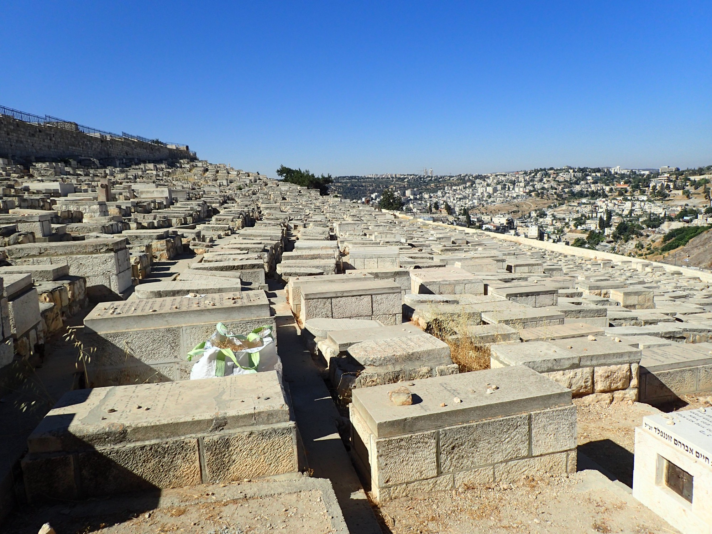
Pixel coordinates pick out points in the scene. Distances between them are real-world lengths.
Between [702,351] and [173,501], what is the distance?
211 inches

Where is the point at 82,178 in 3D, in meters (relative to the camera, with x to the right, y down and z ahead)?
(-14.56, -4.70, 25.67)

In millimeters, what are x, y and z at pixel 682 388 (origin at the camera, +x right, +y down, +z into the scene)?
(3248, 1204, 4797)

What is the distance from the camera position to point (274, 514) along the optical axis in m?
2.08

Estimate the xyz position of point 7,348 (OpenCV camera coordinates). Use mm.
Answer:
(-2428, 567, 3365)

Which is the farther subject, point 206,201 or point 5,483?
point 206,201

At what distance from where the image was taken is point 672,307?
30.5 ft

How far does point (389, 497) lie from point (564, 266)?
47.2 ft

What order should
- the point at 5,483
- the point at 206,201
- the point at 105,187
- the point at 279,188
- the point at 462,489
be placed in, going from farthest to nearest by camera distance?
the point at 279,188 → the point at 206,201 → the point at 105,187 → the point at 462,489 → the point at 5,483

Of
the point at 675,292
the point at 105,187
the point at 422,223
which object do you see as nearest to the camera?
the point at 675,292

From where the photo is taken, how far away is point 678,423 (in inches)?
108

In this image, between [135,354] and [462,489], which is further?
[135,354]

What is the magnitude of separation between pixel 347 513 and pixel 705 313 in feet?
29.7

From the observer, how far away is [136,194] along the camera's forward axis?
20375mm

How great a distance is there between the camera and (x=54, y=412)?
2.45 meters

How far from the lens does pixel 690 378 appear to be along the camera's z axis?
4.84 meters

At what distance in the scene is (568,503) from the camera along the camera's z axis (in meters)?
2.63

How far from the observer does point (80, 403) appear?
2561mm

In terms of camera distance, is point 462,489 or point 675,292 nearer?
point 462,489

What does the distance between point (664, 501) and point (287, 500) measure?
2.04 meters

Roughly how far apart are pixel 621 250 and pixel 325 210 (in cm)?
5181

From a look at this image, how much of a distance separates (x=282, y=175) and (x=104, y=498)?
55.7 m

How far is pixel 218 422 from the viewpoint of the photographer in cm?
237
